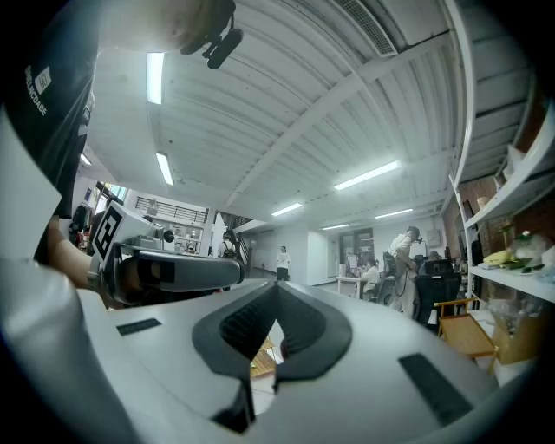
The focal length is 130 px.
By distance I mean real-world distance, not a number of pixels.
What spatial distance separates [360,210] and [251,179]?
159.44 inches

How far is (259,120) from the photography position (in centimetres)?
158.2

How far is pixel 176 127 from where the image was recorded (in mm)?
1547

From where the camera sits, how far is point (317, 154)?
2145mm

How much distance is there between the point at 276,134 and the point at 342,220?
460.9 cm

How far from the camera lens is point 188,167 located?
2.63 metres

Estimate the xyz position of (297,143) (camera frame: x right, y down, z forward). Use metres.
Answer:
(0.305, -1.265, 1.958)

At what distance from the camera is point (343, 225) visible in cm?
501.1

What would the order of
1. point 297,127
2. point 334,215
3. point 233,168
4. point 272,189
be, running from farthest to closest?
point 334,215 → point 272,189 → point 233,168 → point 297,127

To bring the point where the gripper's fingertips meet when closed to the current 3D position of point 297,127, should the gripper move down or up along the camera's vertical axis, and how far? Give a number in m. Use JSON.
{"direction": "up", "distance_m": 1.313}

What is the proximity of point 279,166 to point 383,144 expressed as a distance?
1.94m

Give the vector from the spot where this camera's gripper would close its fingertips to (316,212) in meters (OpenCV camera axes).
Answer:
(1.507, -0.343, 4.862)

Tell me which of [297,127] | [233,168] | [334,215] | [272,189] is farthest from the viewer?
[334,215]

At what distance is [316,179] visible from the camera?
2896 mm

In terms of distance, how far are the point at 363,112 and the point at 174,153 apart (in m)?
3.42

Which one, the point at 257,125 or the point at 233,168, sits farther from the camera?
the point at 233,168

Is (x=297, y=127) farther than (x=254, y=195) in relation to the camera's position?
No

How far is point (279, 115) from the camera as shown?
148.6 centimetres

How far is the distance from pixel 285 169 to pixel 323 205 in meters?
2.13

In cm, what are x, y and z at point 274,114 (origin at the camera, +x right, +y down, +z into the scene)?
(-5.4, -142.3, 148.1)

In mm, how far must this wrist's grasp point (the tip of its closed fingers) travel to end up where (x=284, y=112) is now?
1987

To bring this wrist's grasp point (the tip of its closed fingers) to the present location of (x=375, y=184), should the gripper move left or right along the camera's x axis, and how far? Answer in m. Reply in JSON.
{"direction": "right", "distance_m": 2.385}

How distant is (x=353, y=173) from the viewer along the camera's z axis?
8.153 feet

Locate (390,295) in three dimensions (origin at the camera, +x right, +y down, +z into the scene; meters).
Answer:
(1.623, 1.086, 1.386)

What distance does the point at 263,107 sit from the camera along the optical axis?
138.3cm

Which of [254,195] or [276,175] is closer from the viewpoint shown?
[276,175]

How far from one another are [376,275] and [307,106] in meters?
3.67
